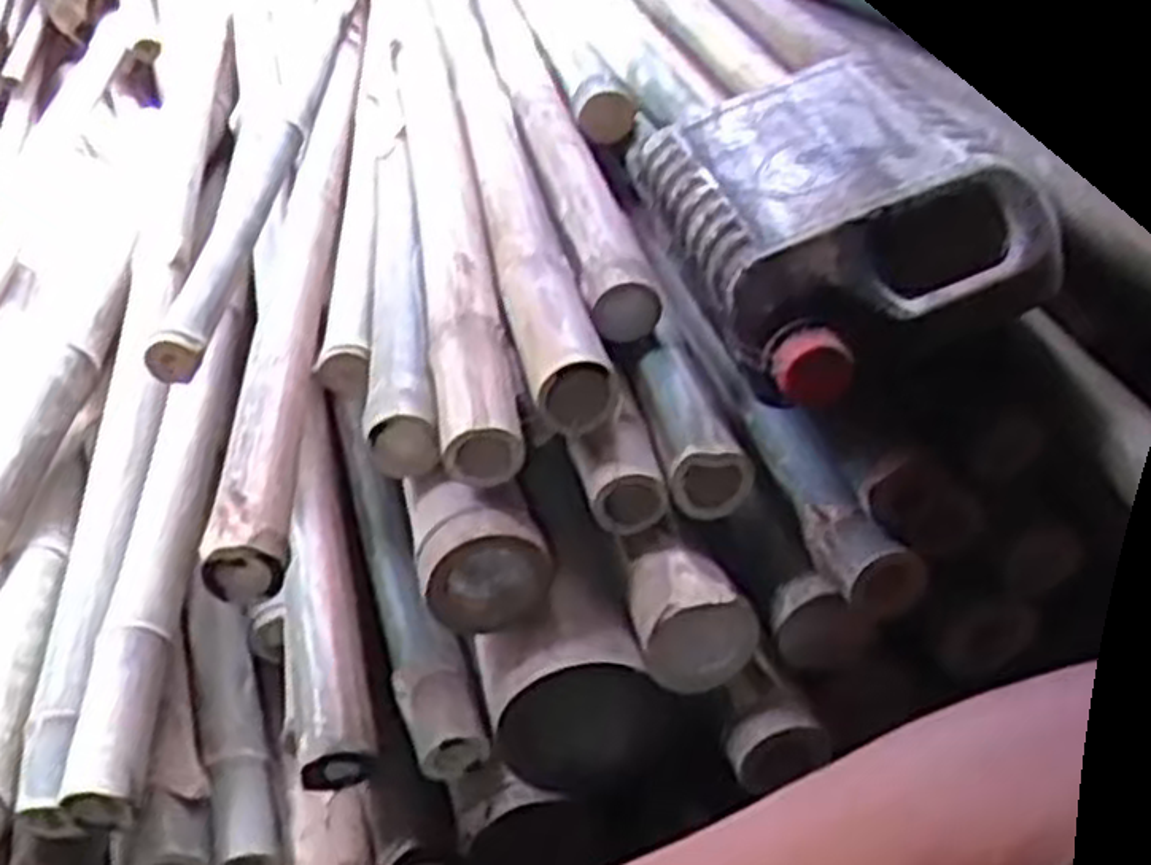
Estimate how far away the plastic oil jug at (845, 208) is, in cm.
69.3
